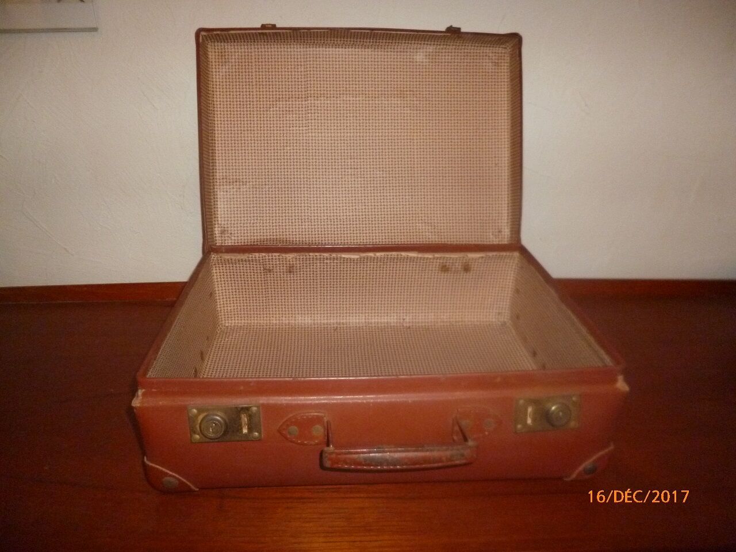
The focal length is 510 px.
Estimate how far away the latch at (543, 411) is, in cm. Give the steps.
Edge pixels: (514, 416), (579, 411)
True span ≈ 6.5 cm
Span in the image = √((579 - 514)² + (416 - 411)²) = 65 px
Depth = focal length · true span / span in the image = 510 · 6.5 / 65 = 51.0 cm
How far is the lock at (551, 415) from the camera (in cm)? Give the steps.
Edge pixels: (514, 415), (579, 411)
True span ≈ 6.5 cm
Span in the image = √((579 - 514)² + (415 - 411)²) = 65 px
Depth = focal length · true span / span in the image = 510 · 6.5 / 65 = 51.0 cm
